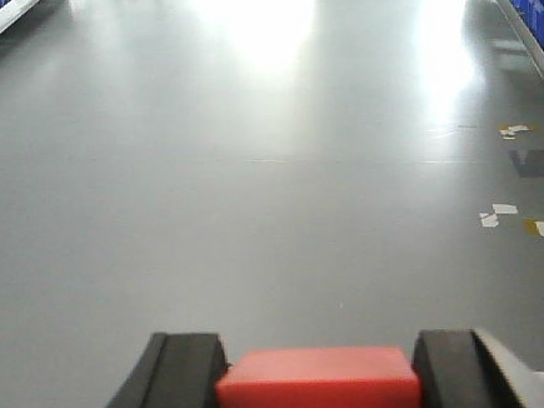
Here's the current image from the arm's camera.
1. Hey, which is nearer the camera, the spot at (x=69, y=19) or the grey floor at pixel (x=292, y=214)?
the grey floor at pixel (x=292, y=214)
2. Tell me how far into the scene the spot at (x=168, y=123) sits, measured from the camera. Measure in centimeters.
244.2 cm
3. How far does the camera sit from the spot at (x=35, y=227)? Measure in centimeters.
192.9 cm
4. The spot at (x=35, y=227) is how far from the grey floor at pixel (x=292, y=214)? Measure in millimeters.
773 mm
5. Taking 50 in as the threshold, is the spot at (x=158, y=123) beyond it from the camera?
yes
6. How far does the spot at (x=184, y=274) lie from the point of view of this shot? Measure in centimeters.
169.5 cm
